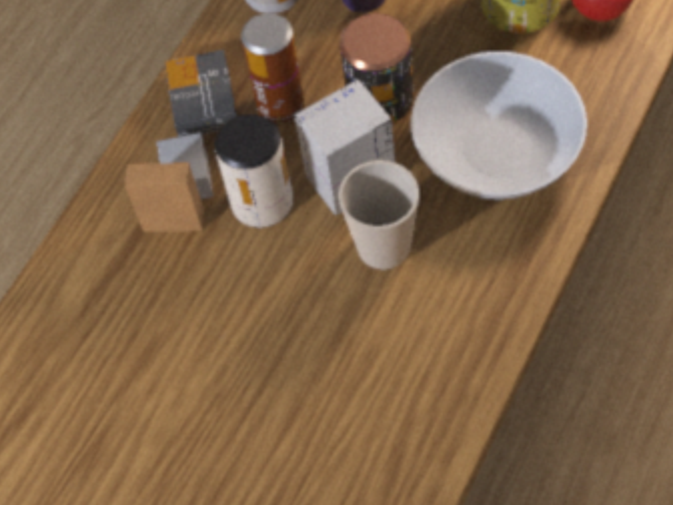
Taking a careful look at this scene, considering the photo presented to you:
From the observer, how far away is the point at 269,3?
153.4cm

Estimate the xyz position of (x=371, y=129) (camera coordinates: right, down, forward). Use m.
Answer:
(0.035, -0.122, 1.320)

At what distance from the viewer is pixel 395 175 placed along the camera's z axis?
4.343 feet

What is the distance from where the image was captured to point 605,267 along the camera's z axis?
211.3 centimetres

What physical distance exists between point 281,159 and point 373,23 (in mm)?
184

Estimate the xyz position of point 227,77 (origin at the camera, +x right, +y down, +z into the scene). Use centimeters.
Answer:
(-12.1, -19.4, 147.5)

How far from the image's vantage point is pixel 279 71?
4.549 feet

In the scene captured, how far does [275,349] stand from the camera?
134.0cm

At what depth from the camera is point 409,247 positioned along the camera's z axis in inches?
53.87

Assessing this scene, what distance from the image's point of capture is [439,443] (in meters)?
1.279

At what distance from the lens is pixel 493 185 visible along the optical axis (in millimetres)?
1406

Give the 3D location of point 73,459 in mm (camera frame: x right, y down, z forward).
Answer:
(-255, 200, 1301)

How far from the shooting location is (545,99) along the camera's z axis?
1.431 metres

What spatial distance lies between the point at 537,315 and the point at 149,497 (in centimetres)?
41.8
